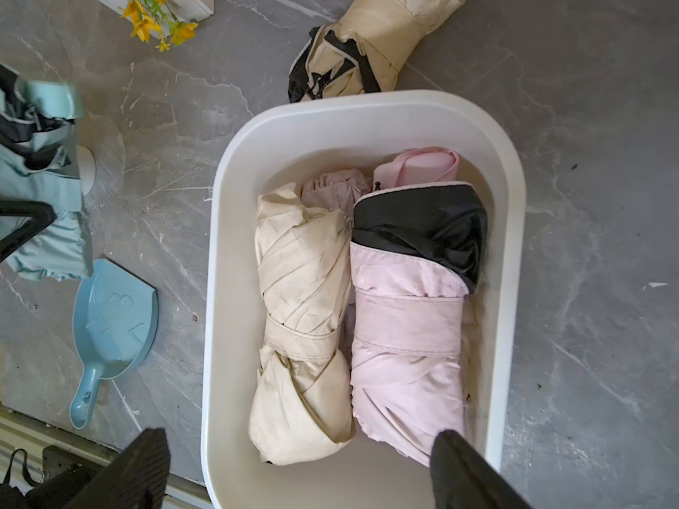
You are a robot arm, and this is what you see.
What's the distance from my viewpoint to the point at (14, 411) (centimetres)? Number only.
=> 54.1
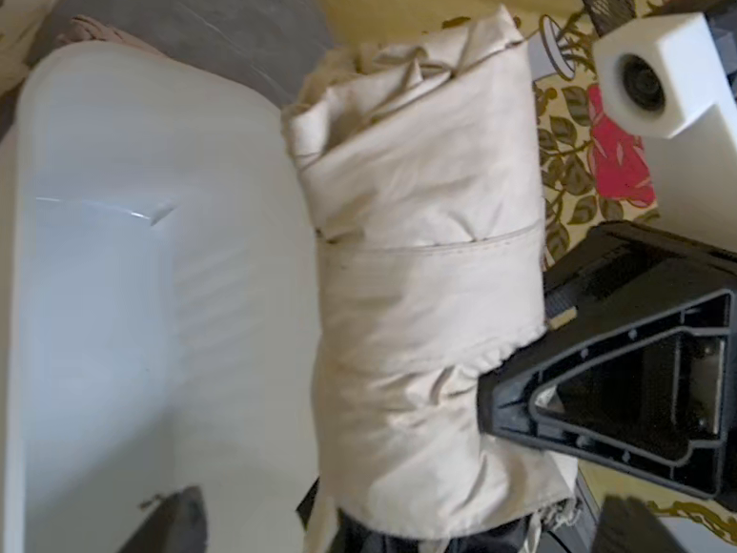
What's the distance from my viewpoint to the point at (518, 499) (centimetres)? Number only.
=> 18.4
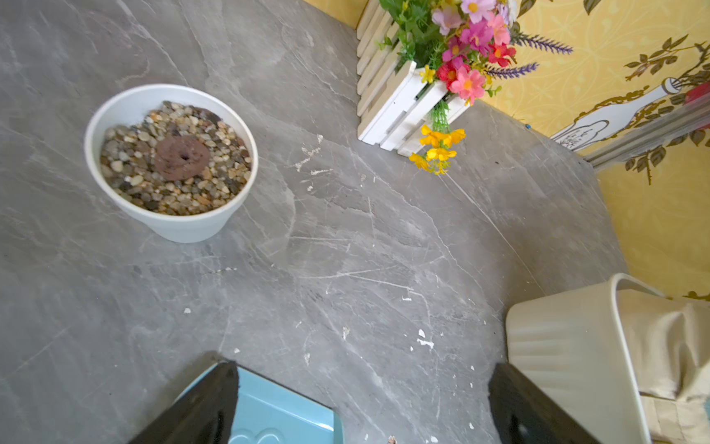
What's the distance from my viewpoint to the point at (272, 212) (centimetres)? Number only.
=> 28.1
